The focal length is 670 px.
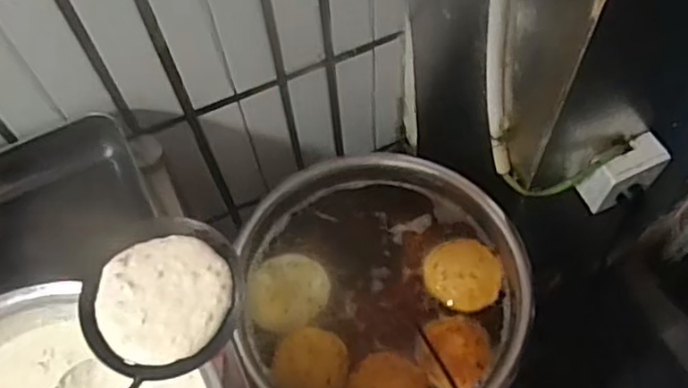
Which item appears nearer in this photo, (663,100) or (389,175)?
(389,175)

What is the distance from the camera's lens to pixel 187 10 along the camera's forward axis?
2.106ft

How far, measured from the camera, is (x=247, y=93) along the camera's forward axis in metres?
0.776

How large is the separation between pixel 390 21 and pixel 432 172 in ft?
0.607

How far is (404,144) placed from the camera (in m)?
1.004

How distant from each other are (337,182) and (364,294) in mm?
140

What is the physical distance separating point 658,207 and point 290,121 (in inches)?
28.74

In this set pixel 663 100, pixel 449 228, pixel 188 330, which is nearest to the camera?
pixel 188 330

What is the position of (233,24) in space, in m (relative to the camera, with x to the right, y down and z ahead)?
(-0.112, -0.172, 0.677)

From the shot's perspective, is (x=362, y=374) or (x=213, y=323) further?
(x=362, y=374)

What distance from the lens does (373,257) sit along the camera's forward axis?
816mm

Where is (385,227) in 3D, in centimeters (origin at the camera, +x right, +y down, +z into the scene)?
(5.1, 4.1, 82.1)

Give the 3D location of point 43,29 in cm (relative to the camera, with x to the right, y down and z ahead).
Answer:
(-26.9, -14.6, 59.4)

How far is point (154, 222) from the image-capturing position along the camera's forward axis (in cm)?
44.3

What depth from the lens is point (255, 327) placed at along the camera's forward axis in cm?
76.8

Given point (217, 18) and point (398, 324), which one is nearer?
point (217, 18)

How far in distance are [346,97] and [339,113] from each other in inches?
1.13

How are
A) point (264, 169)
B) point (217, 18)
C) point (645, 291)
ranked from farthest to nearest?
point (645, 291) → point (264, 169) → point (217, 18)

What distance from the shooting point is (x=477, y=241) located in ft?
2.636

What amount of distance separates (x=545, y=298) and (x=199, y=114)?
2.536 feet

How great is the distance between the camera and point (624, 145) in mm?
800

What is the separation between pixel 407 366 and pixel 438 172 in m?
0.230

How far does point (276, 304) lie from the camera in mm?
777
